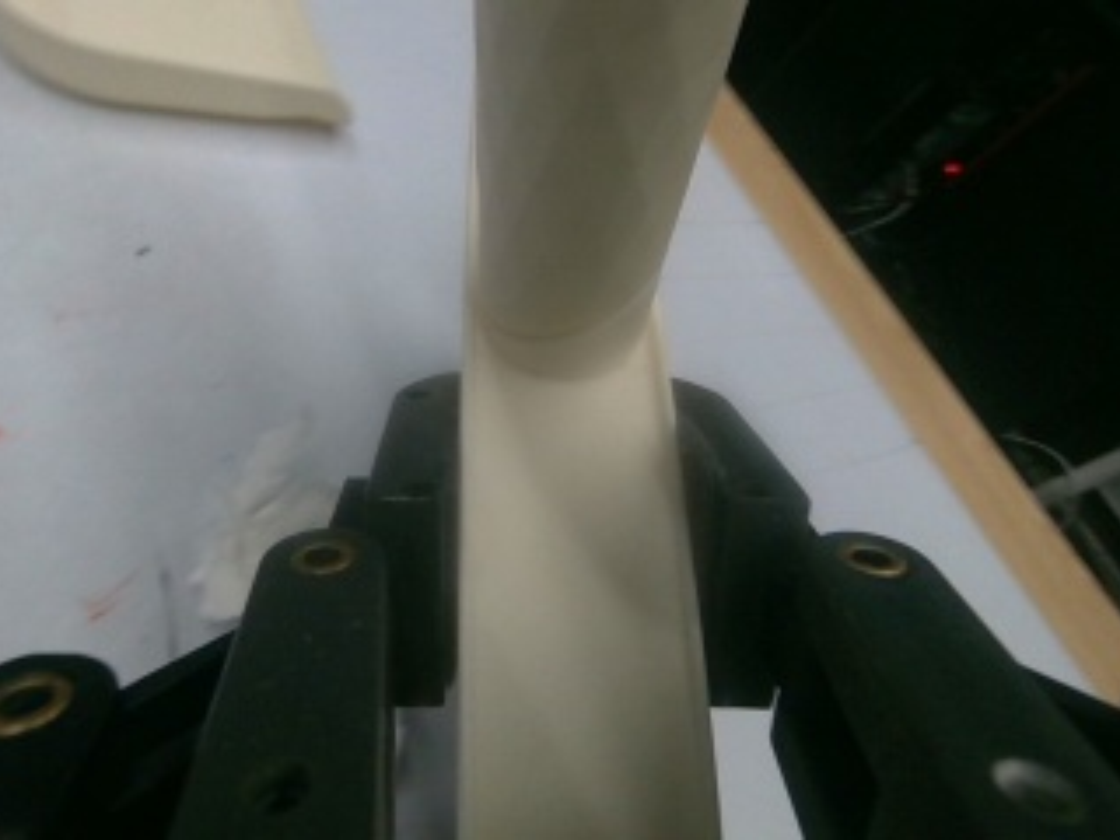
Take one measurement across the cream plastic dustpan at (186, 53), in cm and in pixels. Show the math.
True size ≈ 10.1 cm
Edges: (2, 40), (327, 63)
Size in pixels = √((327 − 2)² + (63 − 40)²) = 326 px
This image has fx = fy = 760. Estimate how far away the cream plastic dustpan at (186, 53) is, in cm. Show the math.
Depth = focal length × true size ÷ size in pixels = 760 × 10.1 ÷ 326 = 23.5 cm
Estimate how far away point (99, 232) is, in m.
0.19
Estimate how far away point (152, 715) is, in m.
0.07
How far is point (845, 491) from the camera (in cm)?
27.1
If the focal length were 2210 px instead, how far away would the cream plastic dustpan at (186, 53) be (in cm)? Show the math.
Depth = focal length × true size ÷ size in pixels = 2210 × 10.1 ÷ 326 = 68.5 cm
